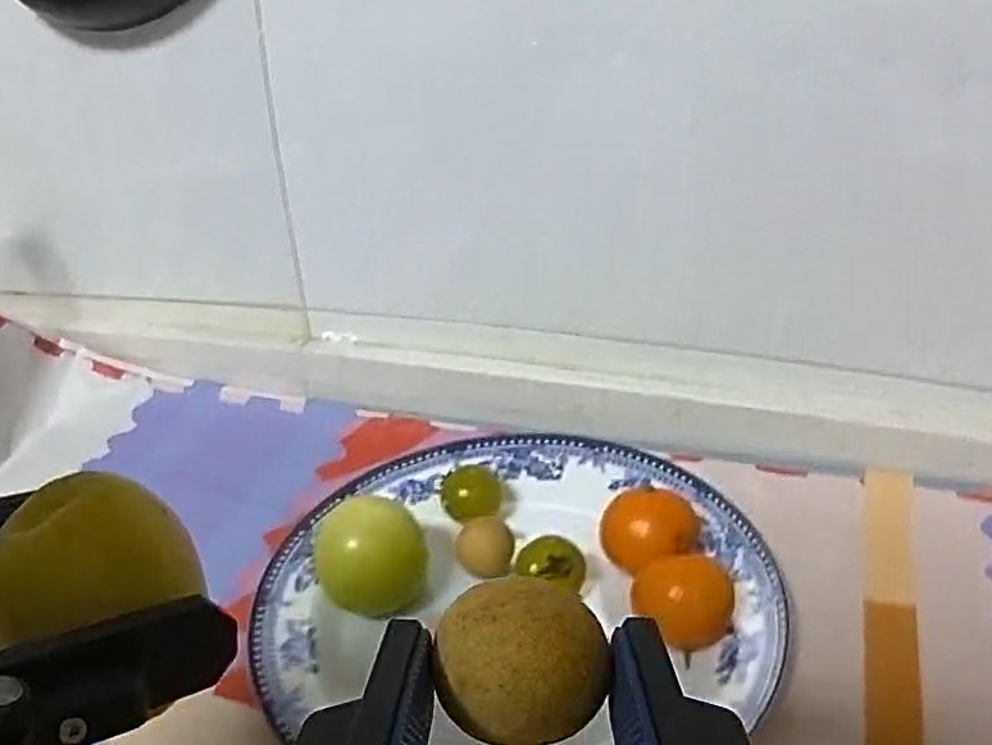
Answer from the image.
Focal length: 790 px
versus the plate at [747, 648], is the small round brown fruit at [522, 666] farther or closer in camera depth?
Closer
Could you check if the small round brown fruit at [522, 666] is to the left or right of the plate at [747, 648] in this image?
Left
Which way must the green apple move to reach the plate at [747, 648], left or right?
Right
